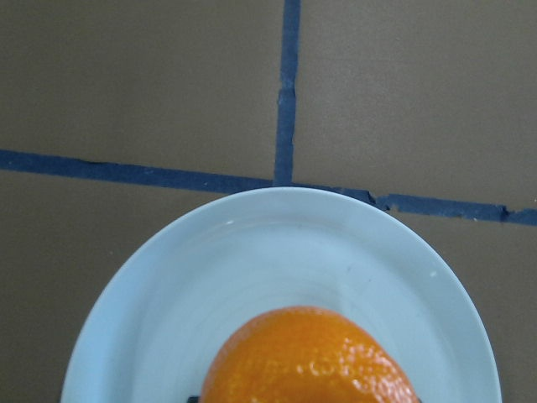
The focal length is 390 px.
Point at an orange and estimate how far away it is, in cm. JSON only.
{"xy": [309, 359], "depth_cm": 14.1}
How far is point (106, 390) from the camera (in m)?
0.166
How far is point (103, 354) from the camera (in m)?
0.166
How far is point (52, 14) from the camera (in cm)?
20.9
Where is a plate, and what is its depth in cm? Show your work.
Location: (277, 244)
Edges: (101, 295), (467, 295)
Size in pixels = 467 - 101 = 366 px
Actual size ≈ 16.7 cm
Depth = focal length · actual size / size in pixels = 390 · 16.7 / 366 = 17.8 cm
